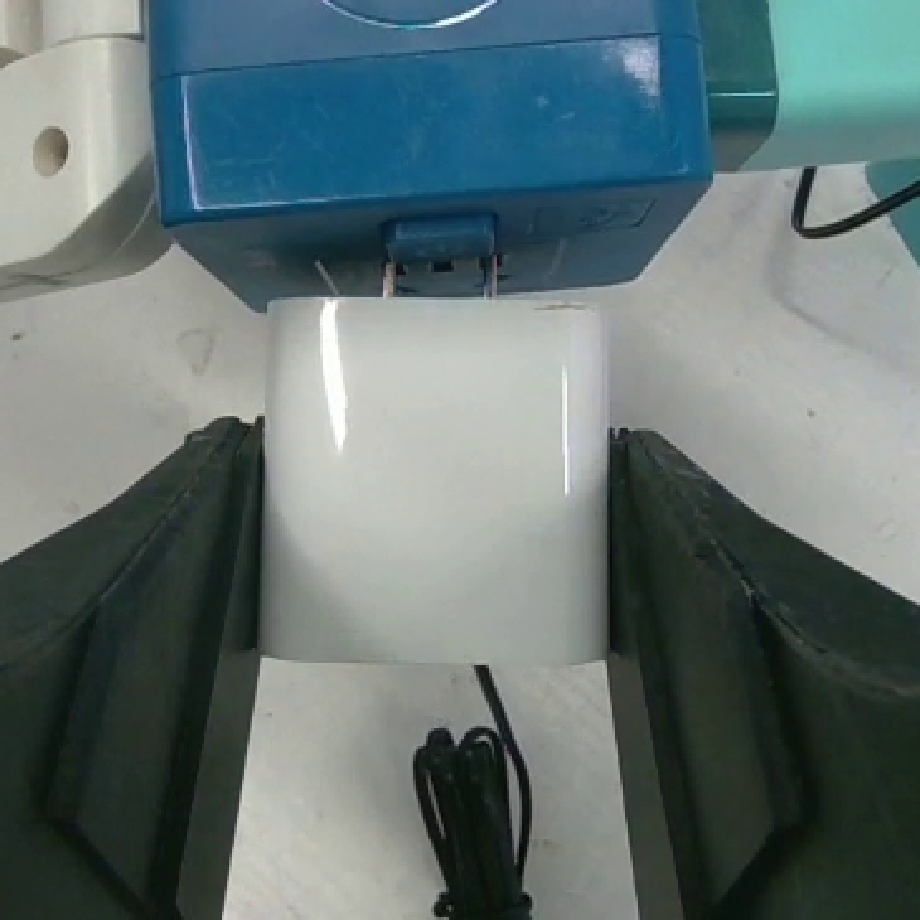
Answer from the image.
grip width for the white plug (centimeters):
3.8
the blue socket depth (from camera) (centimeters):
11.6
